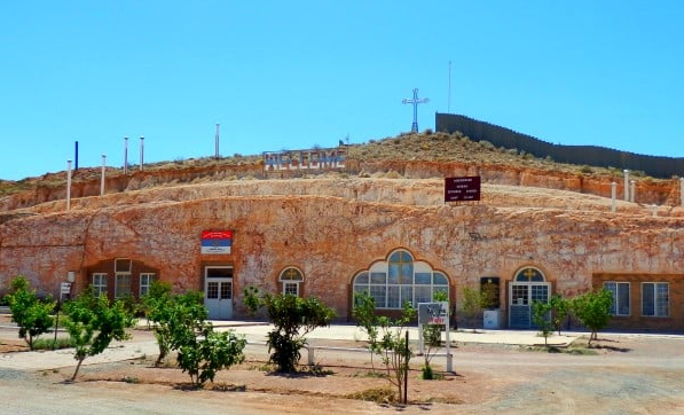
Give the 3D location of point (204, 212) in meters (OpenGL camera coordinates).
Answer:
(-6.37, -0.24, -37.47)

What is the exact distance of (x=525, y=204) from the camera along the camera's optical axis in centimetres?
3707

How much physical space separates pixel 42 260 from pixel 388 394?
1212 inches

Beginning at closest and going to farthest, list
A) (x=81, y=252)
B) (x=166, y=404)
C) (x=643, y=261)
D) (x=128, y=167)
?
(x=166, y=404) → (x=643, y=261) → (x=81, y=252) → (x=128, y=167)

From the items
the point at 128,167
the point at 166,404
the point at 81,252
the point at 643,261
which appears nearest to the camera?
the point at 166,404

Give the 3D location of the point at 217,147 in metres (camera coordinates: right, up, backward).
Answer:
(-8.60, 4.15, -55.58)

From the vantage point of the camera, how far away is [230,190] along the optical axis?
4241 centimetres

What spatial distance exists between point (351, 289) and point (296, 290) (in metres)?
2.63

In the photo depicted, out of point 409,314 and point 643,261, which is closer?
point 409,314

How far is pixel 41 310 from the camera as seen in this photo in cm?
2149

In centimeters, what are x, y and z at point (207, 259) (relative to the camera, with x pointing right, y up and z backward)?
(-618, -241, -3730)

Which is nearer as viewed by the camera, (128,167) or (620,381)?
(620,381)

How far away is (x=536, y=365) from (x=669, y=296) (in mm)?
14043

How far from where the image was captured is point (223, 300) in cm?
3707

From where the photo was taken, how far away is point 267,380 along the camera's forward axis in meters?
16.7

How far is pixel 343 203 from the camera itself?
35.5 meters

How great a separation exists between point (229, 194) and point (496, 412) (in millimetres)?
30627

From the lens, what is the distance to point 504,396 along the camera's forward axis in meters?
14.6

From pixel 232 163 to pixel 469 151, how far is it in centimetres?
1630

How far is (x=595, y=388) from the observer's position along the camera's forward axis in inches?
607

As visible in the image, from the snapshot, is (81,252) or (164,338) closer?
(164,338)

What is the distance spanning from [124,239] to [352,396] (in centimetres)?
2651

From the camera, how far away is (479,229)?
33.1 metres
